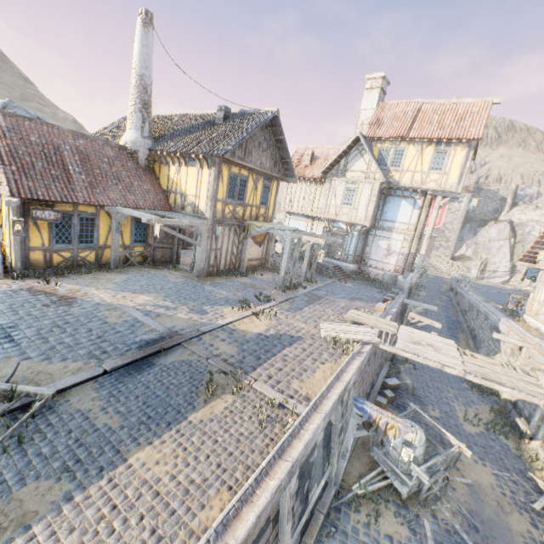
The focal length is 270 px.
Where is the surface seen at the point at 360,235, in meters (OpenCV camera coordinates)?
(6.59, -2.68, 20.17)

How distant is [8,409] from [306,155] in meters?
24.0

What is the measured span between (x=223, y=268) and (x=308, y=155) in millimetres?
14181

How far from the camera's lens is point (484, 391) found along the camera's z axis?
46.3ft

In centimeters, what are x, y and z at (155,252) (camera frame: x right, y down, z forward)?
(-616, -106, 1443)

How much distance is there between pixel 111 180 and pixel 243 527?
45.5 ft

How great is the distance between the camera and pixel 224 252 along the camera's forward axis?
49.2 ft

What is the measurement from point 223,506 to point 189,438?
50.4 inches

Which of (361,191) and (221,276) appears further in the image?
(361,191)

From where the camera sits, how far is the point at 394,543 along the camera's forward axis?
670 centimetres

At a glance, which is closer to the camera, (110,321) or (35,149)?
(110,321)

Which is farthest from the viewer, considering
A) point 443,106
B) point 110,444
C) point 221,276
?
point 443,106

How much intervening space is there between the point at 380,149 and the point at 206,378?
18.9 meters

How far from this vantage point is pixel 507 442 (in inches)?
421

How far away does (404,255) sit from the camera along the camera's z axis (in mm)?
19297

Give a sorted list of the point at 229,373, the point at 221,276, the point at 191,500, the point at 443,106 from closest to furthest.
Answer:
the point at 191,500 < the point at 229,373 < the point at 221,276 < the point at 443,106

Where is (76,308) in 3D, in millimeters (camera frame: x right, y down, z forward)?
(-6134, 1158, 8516)

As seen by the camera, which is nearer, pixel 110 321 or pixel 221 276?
pixel 110 321

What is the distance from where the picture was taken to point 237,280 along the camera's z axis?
573 inches

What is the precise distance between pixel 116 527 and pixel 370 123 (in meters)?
22.9

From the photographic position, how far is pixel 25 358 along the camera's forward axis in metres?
5.98

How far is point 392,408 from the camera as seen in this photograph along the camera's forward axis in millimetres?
11703

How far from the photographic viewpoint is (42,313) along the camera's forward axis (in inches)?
312
